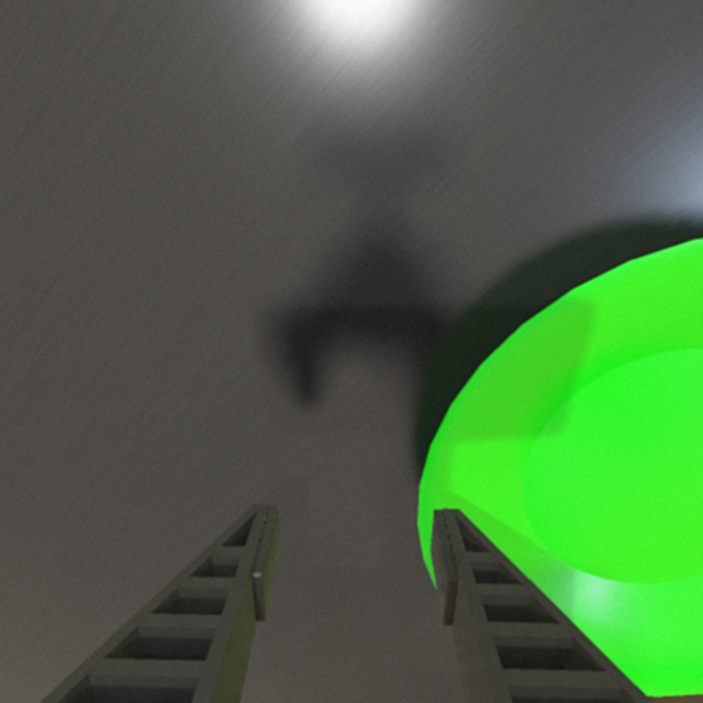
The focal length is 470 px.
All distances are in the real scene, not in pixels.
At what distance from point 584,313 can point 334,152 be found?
70 mm

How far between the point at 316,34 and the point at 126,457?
0.132 metres

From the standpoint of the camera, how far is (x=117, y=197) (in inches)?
4.80

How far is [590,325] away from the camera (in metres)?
0.113

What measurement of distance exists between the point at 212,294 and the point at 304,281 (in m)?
0.026

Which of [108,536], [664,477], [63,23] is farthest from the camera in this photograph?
[108,536]

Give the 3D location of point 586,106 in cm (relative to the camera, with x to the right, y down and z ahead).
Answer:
(5.4, -5.6, 10.8)

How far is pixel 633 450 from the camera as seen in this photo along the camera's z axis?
137 mm

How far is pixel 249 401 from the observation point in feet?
0.467

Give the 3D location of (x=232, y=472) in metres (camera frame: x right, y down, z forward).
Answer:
(-0.038, 0.039, 0.153)

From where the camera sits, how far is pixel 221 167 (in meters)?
0.118

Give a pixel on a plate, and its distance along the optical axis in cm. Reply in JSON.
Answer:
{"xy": [595, 462], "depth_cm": 13.9}

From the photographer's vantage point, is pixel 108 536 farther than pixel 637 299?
Yes

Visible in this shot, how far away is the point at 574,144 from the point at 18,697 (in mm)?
293

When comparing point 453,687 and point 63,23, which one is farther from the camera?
point 453,687

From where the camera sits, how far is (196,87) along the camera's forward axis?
0.365ft

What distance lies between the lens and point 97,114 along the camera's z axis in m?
0.115

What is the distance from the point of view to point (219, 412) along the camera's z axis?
0.144m
